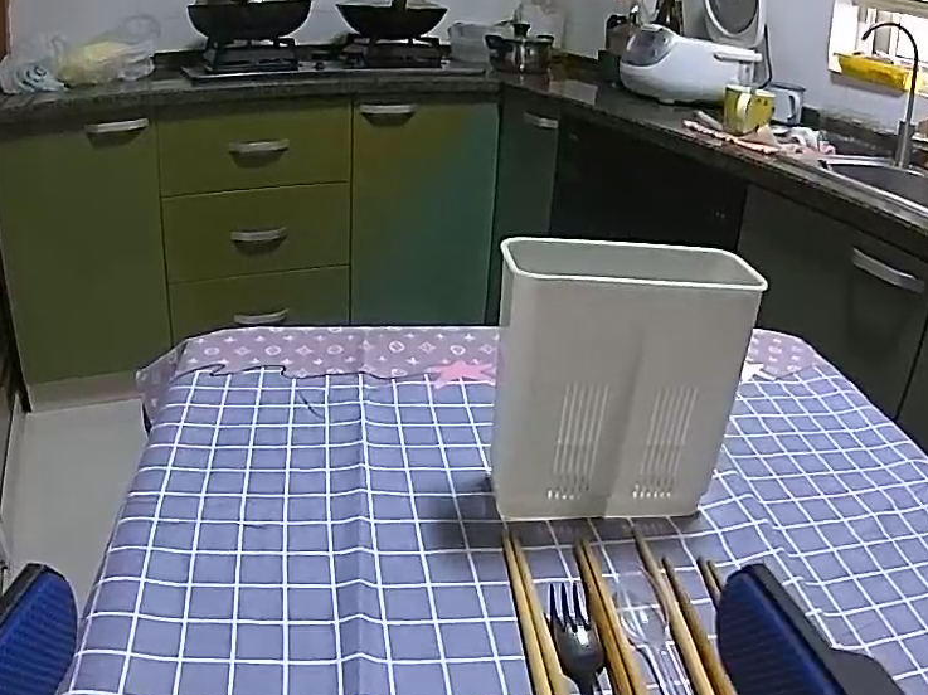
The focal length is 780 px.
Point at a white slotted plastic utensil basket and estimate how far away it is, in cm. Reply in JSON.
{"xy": [621, 344], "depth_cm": 40.0}
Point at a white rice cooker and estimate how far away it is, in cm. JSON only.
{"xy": [662, 66], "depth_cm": 159.9}
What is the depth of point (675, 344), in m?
0.399
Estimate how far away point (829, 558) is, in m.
0.420
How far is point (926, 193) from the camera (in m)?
1.087
